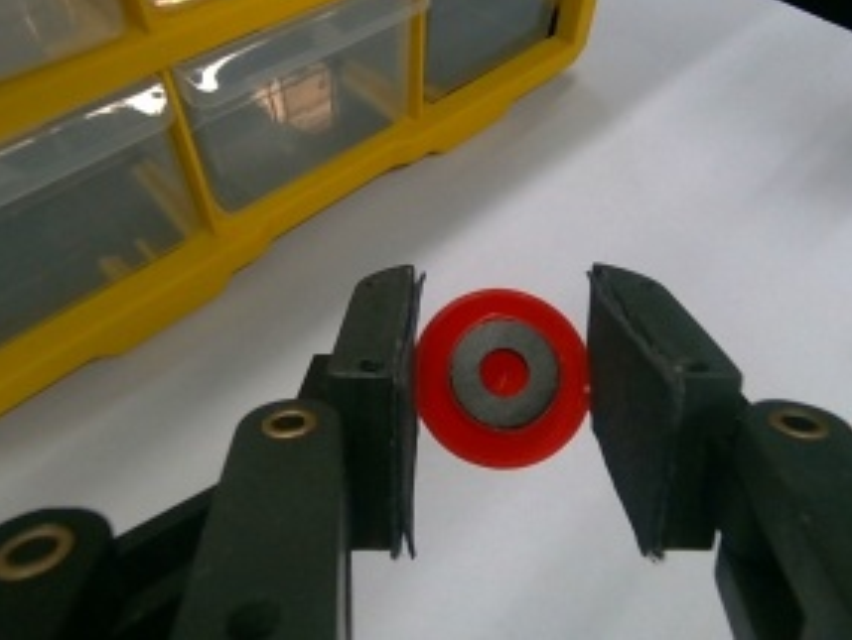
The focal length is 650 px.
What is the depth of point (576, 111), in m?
0.387
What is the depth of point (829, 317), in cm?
29.9
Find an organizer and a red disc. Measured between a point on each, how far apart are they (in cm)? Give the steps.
Organizer: at (78, 138), depth ≈ 20.3 cm
Red disc: at (498, 448), depth ≈ 8.9 cm
Offset across the image ≈ 13.9 cm
Depth offset = 20.3 - 8.9 = 11.4 cm
Total distance = √(offset across the image² + depth offset²) = √(13.9² + 11.4²) = 18.0 cm
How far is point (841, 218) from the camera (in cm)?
33.9
